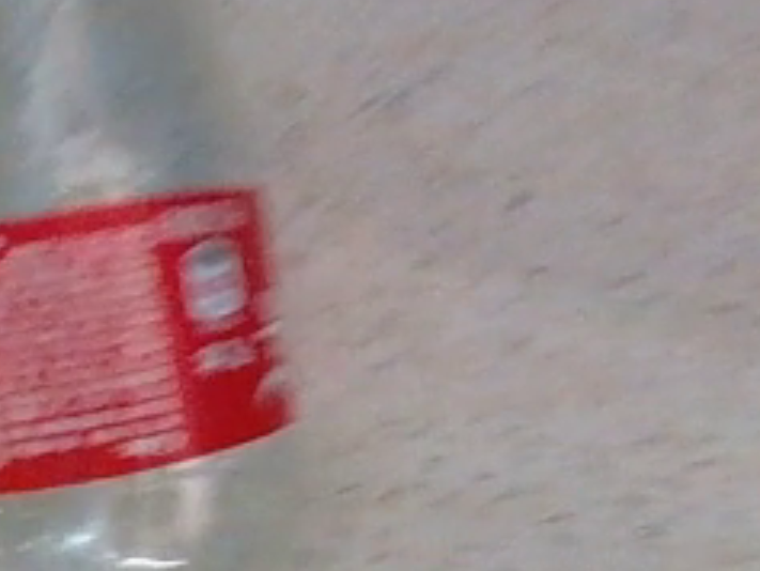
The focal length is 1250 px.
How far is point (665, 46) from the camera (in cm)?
31.4
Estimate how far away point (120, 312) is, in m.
0.207
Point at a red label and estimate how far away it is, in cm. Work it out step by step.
Pixel: (101, 335)
Endpoints: (83, 211), (124, 474)
Size in the image = √((124 - 83)² + (474 - 211)²) = 266 px
True size ≈ 4.4 cm
Depth = focal length × true size / size in the image = 1250 × 4.4 / 266 = 20.7 cm
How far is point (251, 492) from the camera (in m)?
0.219
